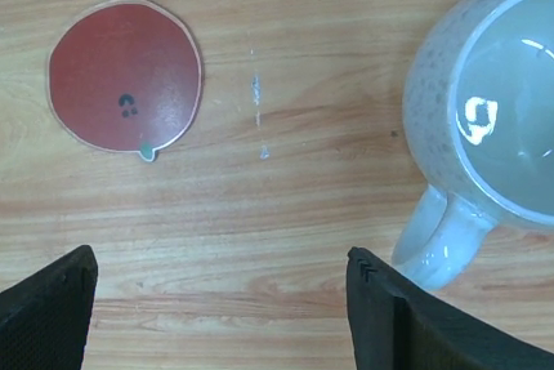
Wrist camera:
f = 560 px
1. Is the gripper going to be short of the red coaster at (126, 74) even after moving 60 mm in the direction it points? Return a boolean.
true
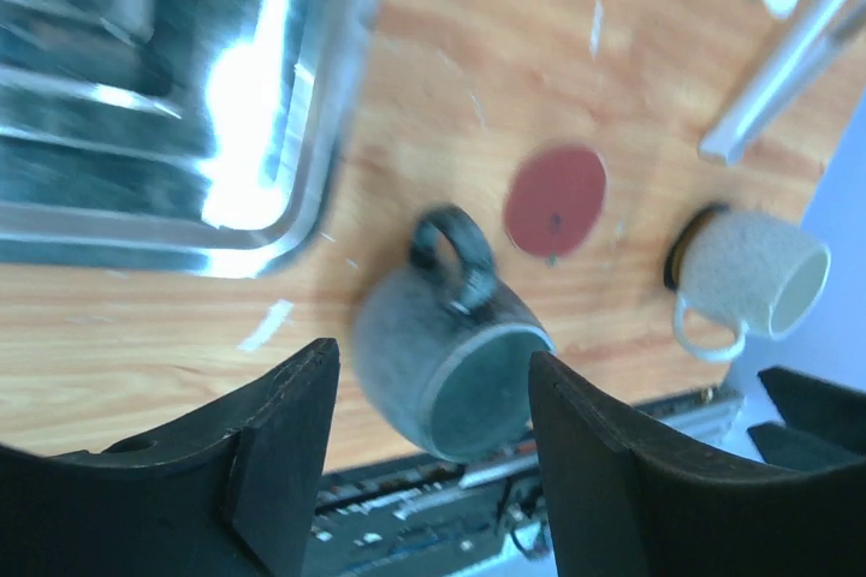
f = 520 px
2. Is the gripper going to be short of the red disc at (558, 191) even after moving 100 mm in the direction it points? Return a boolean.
true
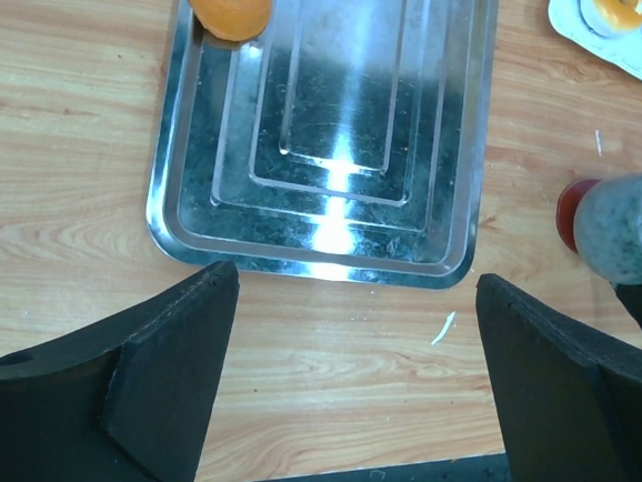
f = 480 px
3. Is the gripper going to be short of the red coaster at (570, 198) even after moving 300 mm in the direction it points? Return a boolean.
false
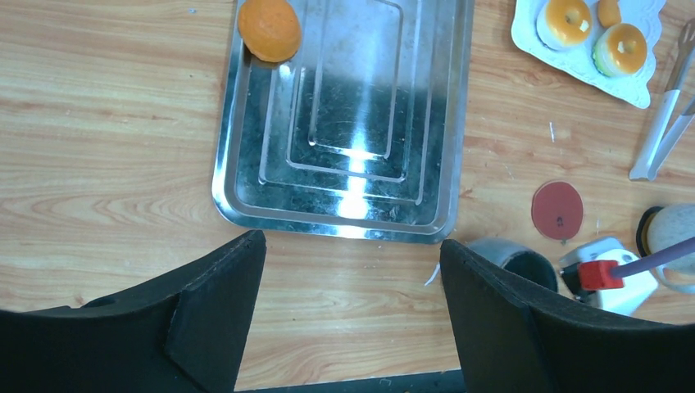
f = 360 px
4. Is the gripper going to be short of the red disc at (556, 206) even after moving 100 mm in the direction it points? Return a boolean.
true
